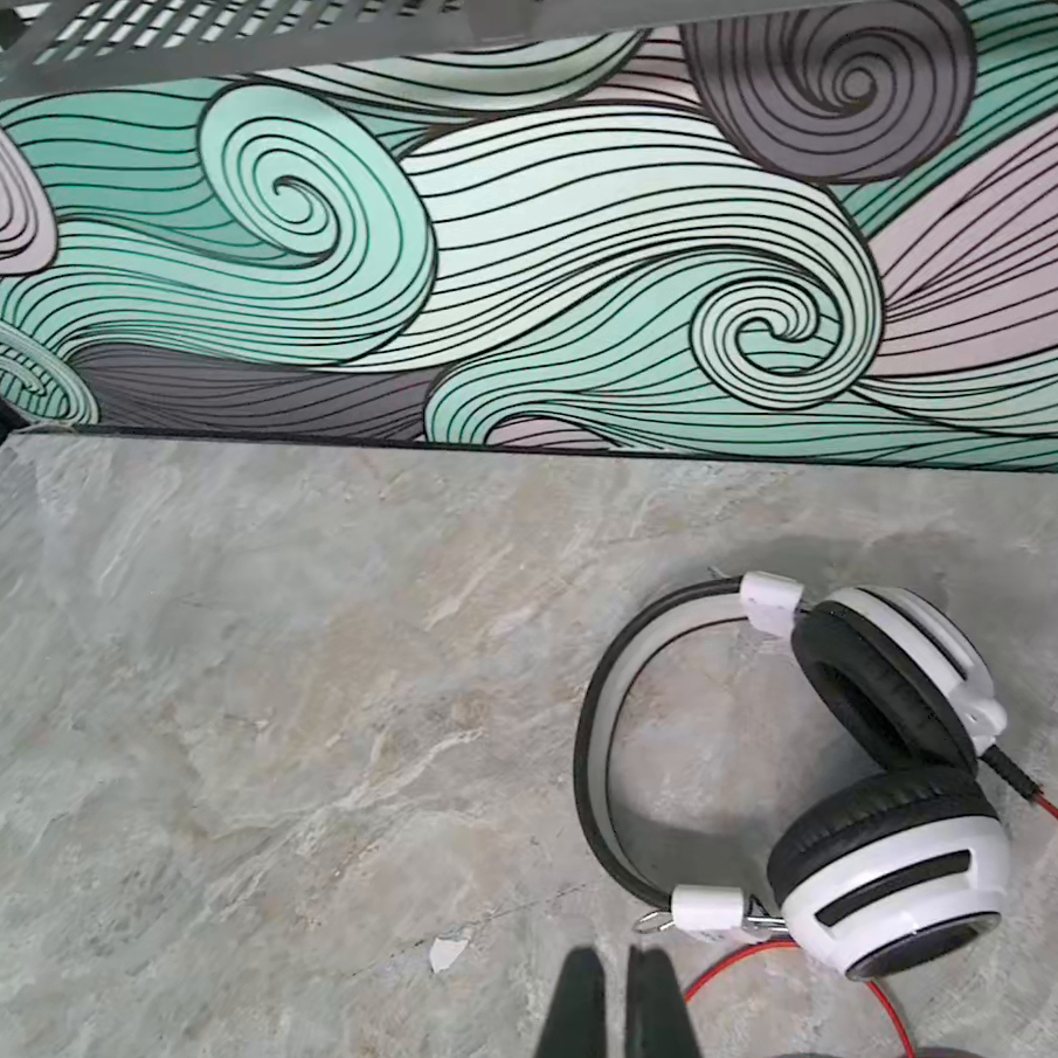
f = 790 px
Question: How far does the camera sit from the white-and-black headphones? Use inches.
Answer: 11.8 inches

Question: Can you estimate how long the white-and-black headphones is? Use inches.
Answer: 7.9 inches

